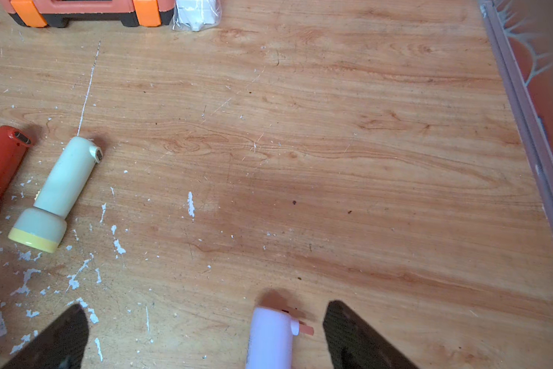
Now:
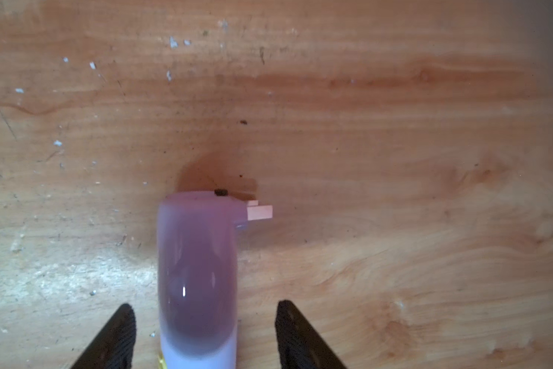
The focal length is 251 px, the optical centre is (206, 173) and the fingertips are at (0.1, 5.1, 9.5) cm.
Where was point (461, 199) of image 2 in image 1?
out of view
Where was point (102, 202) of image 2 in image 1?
[221, 302]
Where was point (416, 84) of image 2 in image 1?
[401, 281]
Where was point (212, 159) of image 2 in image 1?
[280, 294]
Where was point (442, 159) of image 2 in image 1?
[431, 336]
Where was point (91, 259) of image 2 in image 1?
[208, 334]
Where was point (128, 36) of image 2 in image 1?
[249, 227]
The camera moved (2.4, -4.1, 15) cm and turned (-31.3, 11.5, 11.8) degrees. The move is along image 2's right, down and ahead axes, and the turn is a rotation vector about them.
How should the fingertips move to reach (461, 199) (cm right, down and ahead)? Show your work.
Same point in image 1: out of view, so can't triangulate
Depth ≈ 15.4 cm
Right of the camera = (x − centre x) × depth ÷ focal length = (461 − 206) × 15.4 ÷ 251 = 15.6 cm
Down from the camera = (y − centre y) × depth ÷ focal length = (199 − 173) × 15.4 ÷ 251 = 1.6 cm
From the fingertips = (right, down, depth) − fingertips = (15.6, 1.6, 15.4) − (0.1, 5.1, 9.5) = (15.5, -3.5, 5.9) cm
Between the fingers? no
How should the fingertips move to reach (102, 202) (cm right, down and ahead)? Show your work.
Same point in image 1: (221, 302)
Lens distortion: small
With the camera's turn undone = (221, 302) rotated by (31.3, -11.5, -11.8) degrees = (181, 156)
Disparity in x = 181 − 102 = 79 px
Pixels from centre = 181 − 206 = -25 px
Depth = (focal length × move right − pixels from centre × move ahead) ÷ disparity = (251 × 2.4 − (-25) × 15) ÷ 79 = (602.4 − (-375)) ÷ 79 = 977.4 ÷ 79 = 12.4 cm
Right of the camera = (x − centre x) × depth ÷ focal length = (102 − 206) × 12.4 ÷ 251 = -5.1 cm
Down from the camera = (y − centre y) × depth ÷ focal length = (202 − 173) × 12.4 ÷ 251 = 1.4 cm
From the fingertips = (right, down, depth) − fingertips = (-5.1, 1.4, 12.4) − (0.1, 5.1, 9.5) = (-5.2, -3.7, 2.9) cm
Between the fingers? no
